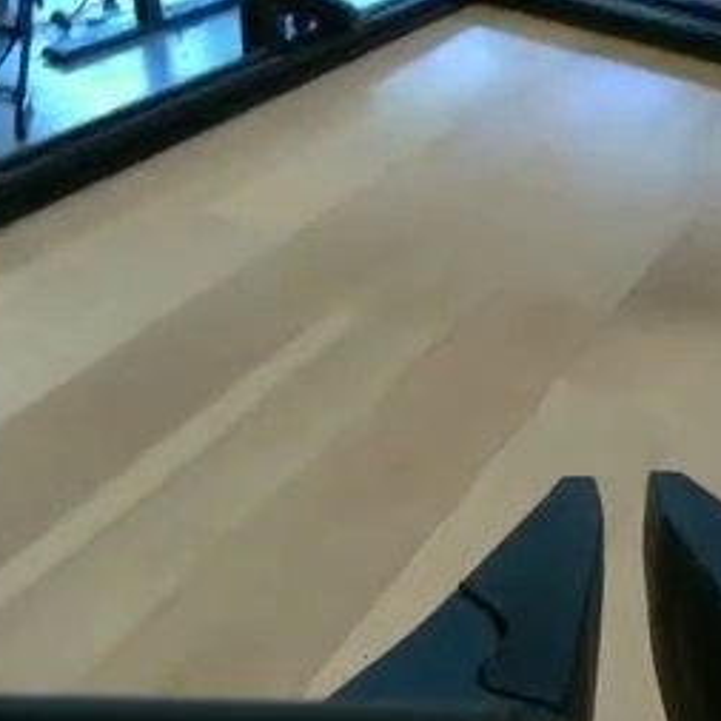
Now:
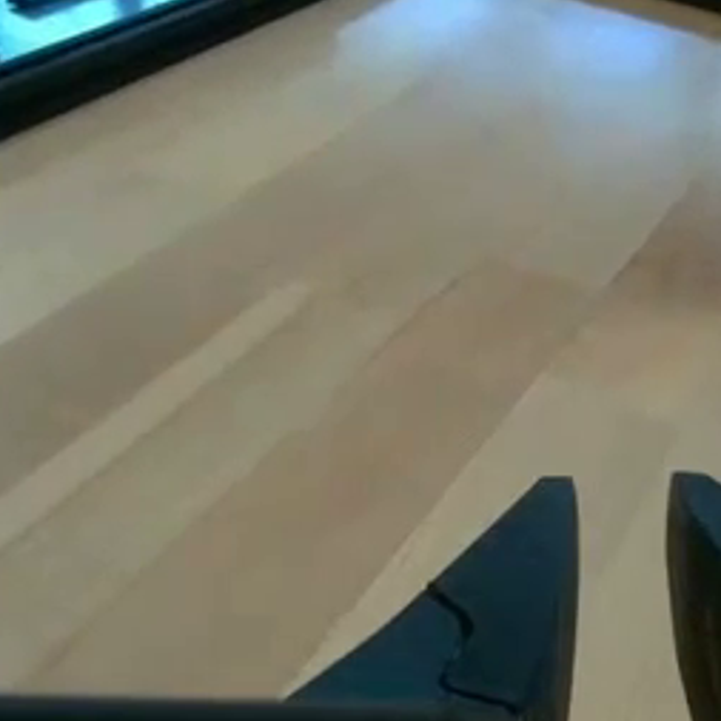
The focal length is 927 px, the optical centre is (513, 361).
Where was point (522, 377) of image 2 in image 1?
[541, 385]
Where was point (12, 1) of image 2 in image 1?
[46, 56]
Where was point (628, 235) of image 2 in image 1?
[633, 264]
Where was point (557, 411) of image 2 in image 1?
[571, 413]
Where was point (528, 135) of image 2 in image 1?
[544, 177]
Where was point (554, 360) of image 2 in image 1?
[568, 371]
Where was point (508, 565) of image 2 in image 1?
on the gripper
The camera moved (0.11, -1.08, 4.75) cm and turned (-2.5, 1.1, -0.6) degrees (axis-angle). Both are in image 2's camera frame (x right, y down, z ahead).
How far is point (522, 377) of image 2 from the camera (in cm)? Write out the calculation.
Same point in image 1: (541, 385)
Lens distortion: small
With the camera's turn undone = (541, 385) rotated by (2.5, -1.1, 0.6) degrees = (523, 345)
Shift in y = 345 - 377 = -32 px
Pixels from centre = 345 - 361 = -16 px
Depth = (focal length × move down - pixels from centre × move ahead) / shift = (927 × (-1.08) - (-16) × 4.75) / (-32) = (-1001.16 - (-76)) / (-32) = -925.16 / (-32) = 28.9 cm
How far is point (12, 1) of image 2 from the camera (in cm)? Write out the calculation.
Same point in image 1: (46, 56)
Lens distortion: small
With the camera's turn undone = (46, 56) rotated by (2.5, -1.1, 0.6) degrees = (19, 2)
Shift in x = 19 - 12 = 7 px, too small to triangulate
Estimated depth ≈ 264.4 cm
